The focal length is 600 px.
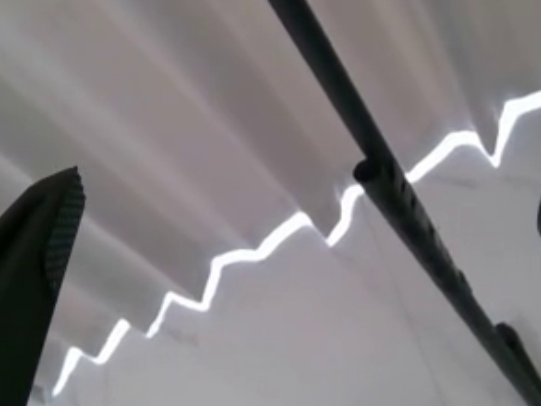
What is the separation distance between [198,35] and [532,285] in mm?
777

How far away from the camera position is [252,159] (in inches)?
50.10

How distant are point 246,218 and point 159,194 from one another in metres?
0.222

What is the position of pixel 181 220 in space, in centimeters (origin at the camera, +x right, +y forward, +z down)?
(-20.7, 139.3, 4.1)

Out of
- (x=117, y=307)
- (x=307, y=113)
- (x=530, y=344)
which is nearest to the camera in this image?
(x=530, y=344)

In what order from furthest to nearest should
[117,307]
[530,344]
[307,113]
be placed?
[117,307]
[307,113]
[530,344]

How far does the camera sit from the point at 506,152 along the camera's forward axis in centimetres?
131.7

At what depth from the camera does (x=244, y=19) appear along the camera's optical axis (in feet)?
3.547

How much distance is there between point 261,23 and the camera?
3.582 ft

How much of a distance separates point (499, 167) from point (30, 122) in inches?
38.41

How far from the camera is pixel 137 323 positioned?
1.558 metres

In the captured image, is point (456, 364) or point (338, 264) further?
point (338, 264)

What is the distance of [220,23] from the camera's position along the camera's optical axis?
3.545ft

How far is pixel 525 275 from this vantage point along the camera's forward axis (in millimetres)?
1141

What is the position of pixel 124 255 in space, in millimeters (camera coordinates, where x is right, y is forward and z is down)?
(-343, 1399, 124)

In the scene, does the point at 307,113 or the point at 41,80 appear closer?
the point at 41,80

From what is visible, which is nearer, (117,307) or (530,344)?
(530,344)

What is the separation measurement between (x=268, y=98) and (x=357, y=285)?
0.455 meters

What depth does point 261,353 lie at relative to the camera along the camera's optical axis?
1.353 m

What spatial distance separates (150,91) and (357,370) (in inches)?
27.14

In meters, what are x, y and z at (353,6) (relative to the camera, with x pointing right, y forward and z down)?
(0.154, 1.104, -0.365)

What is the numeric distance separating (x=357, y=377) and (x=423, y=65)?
0.651m

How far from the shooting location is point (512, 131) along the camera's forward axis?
1.337 metres
